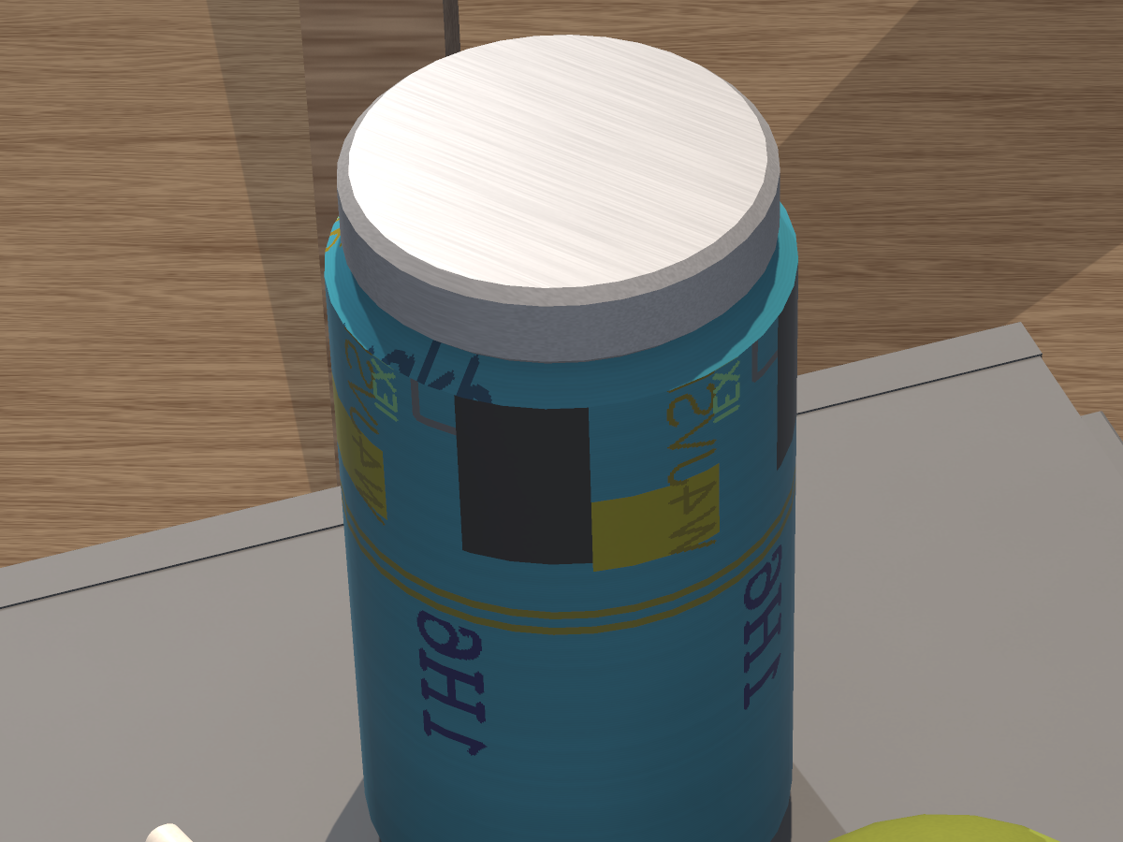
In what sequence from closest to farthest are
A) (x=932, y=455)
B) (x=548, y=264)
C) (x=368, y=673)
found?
(x=548, y=264), (x=368, y=673), (x=932, y=455)

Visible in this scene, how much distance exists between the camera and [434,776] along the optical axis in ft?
2.432

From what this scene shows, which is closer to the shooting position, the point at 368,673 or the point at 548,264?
the point at 548,264

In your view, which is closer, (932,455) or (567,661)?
(567,661)

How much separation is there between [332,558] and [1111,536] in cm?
14.9

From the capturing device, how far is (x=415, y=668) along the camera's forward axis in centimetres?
72.7

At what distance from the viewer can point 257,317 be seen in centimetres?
298.7

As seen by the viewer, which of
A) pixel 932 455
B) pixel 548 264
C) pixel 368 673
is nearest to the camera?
pixel 548 264

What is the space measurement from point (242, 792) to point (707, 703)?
10.4cm

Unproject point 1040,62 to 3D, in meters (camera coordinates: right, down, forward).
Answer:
(0.350, -0.262, 3.189)

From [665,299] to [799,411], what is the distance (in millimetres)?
197

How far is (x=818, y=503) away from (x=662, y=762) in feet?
0.412

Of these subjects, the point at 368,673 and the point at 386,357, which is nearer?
the point at 386,357

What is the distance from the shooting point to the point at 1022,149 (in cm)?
310.9

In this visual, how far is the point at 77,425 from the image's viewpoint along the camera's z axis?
290.5 centimetres

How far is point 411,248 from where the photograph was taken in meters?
0.676

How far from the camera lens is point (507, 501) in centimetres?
69.1

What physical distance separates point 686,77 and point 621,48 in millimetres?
13

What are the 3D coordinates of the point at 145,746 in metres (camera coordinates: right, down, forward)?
(-0.076, 0.060, 0.800)

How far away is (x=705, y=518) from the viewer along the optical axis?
0.702 metres

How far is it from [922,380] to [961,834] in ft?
0.663

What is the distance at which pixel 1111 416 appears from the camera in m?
2.885

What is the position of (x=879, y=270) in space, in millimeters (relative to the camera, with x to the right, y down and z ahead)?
(219, -103, 3008)
